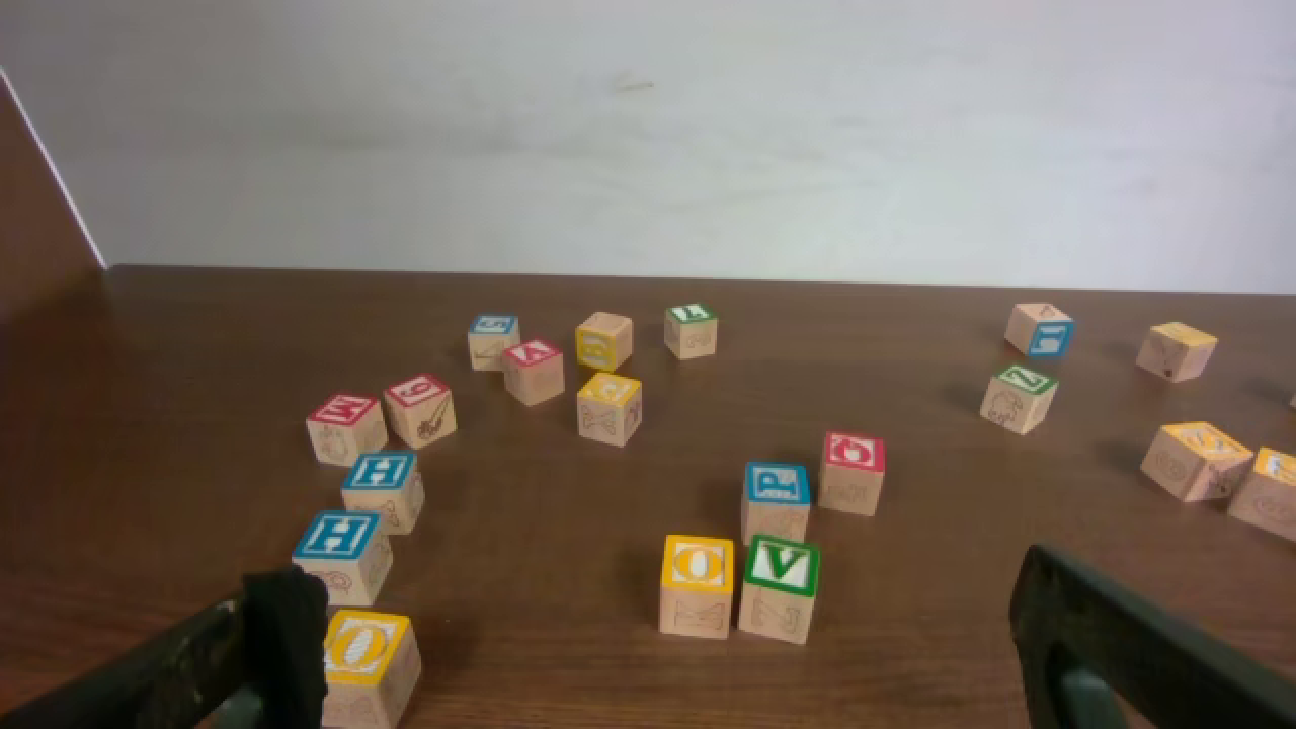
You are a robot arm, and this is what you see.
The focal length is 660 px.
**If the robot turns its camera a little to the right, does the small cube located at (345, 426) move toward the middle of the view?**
no

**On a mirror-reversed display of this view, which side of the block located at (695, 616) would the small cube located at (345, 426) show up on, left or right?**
right

